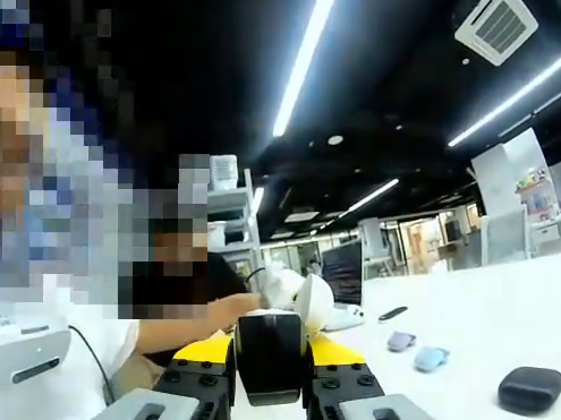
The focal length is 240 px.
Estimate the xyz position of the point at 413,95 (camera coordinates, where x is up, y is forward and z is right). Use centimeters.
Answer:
(146.3, 242.6, 166.3)

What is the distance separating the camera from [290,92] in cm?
215.2

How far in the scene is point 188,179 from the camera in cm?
238.6

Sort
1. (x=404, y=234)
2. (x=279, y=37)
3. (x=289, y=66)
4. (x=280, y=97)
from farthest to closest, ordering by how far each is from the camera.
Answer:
1. (x=404, y=234)
2. (x=280, y=97)
3. (x=289, y=66)
4. (x=279, y=37)

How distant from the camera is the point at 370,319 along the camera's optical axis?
0.647 meters

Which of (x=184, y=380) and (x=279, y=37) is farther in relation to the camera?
(x=279, y=37)

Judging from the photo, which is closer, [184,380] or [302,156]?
[184,380]

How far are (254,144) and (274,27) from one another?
5.761 ft

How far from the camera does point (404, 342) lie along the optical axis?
368mm

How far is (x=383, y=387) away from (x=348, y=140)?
3.503m

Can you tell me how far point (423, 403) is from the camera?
181mm

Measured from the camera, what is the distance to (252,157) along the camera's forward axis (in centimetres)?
349.5

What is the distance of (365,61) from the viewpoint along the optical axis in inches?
77.63

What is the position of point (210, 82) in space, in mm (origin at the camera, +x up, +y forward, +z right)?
(1299, 2086, -688)

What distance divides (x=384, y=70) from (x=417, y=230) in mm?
4175

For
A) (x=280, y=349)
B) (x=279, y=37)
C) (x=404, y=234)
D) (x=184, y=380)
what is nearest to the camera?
(x=184, y=380)

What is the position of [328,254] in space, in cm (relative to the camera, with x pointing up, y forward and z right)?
(-19.1, 101.6, 20.8)

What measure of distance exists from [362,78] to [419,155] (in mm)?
2454

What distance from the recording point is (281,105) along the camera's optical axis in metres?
2.362

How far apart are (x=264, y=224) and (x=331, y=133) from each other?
2.724 meters

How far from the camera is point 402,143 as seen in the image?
349.7 cm

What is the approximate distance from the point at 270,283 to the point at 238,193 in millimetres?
1940

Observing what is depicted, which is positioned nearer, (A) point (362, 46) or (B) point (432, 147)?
(A) point (362, 46)
